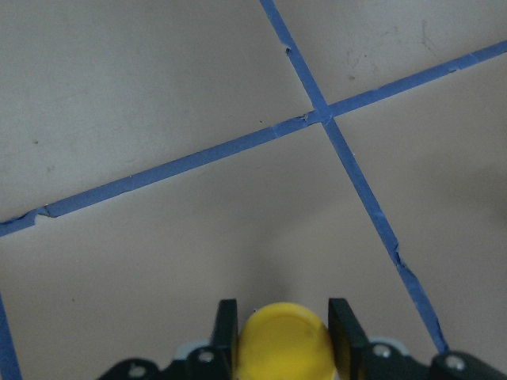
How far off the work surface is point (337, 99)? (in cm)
0.0

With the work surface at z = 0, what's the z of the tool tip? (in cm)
6.9

